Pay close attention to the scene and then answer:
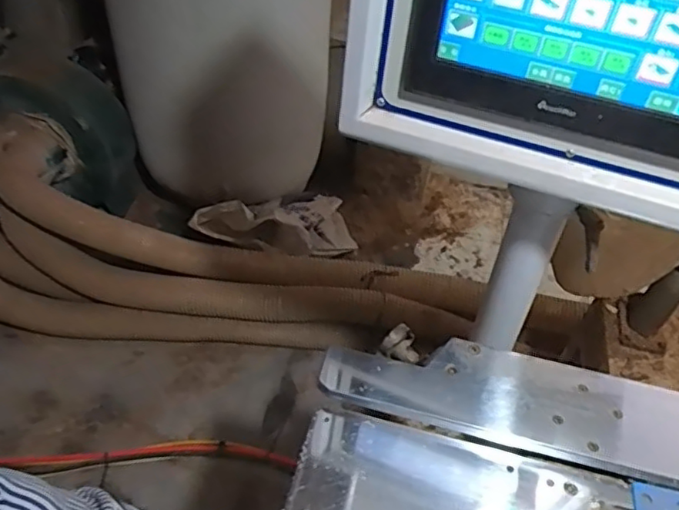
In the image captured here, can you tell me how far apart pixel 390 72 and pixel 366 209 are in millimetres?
1576

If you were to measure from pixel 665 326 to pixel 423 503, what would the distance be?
82.0 cm

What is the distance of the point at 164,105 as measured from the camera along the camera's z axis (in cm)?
161.1

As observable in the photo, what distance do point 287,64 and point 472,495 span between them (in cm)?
121.0

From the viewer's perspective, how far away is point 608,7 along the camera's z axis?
450 millimetres

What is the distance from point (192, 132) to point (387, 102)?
4.061 feet

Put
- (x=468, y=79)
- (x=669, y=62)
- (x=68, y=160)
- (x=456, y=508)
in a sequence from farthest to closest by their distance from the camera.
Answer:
(x=68, y=160)
(x=456, y=508)
(x=468, y=79)
(x=669, y=62)

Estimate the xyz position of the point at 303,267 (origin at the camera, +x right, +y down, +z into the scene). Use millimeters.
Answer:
(-102, 36, 1693)

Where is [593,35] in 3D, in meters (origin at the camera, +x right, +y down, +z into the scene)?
(0.200, -0.172, 0.466)

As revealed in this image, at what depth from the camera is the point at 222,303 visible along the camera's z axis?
1709 mm

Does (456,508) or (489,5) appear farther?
(456,508)

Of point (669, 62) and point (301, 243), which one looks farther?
point (301, 243)

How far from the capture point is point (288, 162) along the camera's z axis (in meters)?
1.889

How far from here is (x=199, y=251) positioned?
1.673 metres

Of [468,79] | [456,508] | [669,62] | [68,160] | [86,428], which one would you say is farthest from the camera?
[68,160]

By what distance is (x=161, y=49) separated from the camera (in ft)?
4.777

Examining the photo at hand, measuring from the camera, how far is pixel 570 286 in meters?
1.163

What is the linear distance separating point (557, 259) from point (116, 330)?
1264 mm

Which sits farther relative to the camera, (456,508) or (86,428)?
(86,428)

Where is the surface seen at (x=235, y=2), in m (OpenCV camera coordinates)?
(-0.235, -0.568, 1.338)

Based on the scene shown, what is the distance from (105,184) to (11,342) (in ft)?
1.811

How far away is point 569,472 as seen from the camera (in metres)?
0.608

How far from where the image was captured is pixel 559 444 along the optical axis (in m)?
0.607
